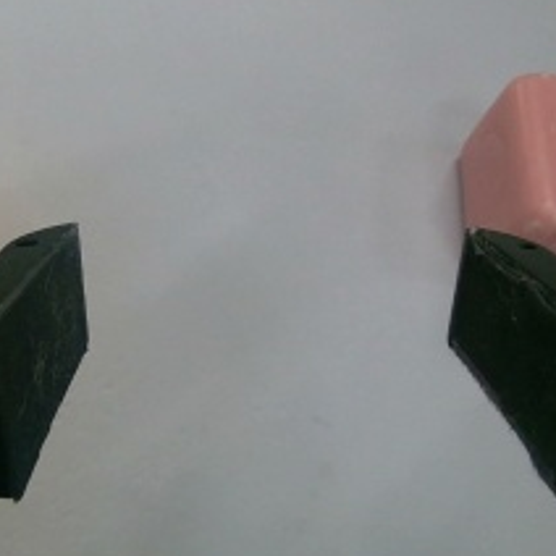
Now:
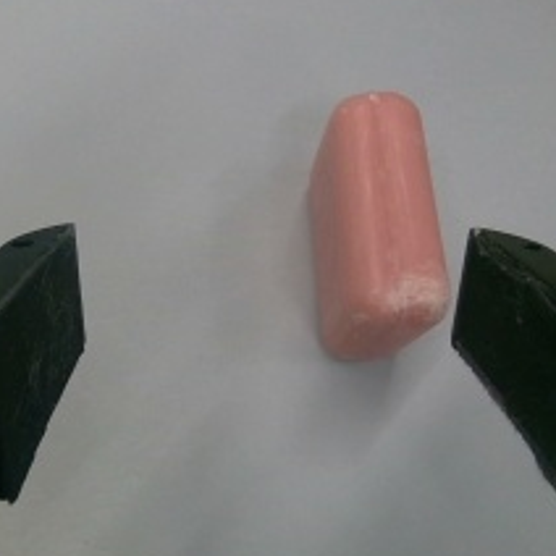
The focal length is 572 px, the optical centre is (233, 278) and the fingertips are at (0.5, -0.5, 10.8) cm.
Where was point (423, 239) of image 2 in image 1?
out of view
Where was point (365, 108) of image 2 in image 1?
[538, 83]
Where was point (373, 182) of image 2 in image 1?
[545, 132]
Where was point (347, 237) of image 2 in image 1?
[520, 170]
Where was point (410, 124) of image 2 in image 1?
out of view
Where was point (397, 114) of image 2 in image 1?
out of view
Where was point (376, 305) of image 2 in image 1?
[549, 214]
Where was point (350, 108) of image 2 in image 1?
[523, 83]
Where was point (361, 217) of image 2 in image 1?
[534, 155]
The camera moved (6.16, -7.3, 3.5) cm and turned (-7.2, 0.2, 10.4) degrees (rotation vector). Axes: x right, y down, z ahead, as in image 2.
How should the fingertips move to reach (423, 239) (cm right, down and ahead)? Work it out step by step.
Match in image 1: out of view, so can't triangulate
Estimated depth ≈ 16.2 cm
Right of the camera = (x - centre x) × depth / focal length = (423 - 233) × 16.2 / 572 = 5.4 cm
Down from the camera = (y - centre y) × depth / focal length = (239 - 278) × 16.2 / 572 = -1.1 cm
From the fingertips = (right, down, depth) - fingertips = (5.4, -1.1, 16.2) - (0.5, -0.5, 10.8) = (4.9, -0.6, 5.4) cm
Between the fingers? no
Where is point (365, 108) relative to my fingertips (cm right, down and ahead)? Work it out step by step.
Match in image 1: (538, 83)
Lens distortion: small
Without the rotation = (538, 83) rotated by (7.2, -0.2, -10.4) degrees = (504, -57)
Shift in y = -57 - 108 = -165 px
Pixels from centre = -57 - 278 = -335 px
Depth = (focal length × move down - pixels from centre × move ahead) / shift = (572 × (-7.3) - (-335) × 3.5) / (-165) = (-4175.6 - (-1172.5)) / (-165) = -3003.1 / (-165) = 18.2 cm
Right of the camera = (x - centre x) × depth / focal length = (365 - 233) × 18.2 / 572 = 4.2 cm
Down from the camera = (y - centre y) × depth / focal length = (108 - 278) × 18.2 / 572 = -5.4 cm
From the fingertips = (right, down, depth) - fingertips = (4.2, -5.4, 18.2) - (0.5, -0.5, 10.8) = (3.7, -4.9, 7.4) cm
Between the fingers? no
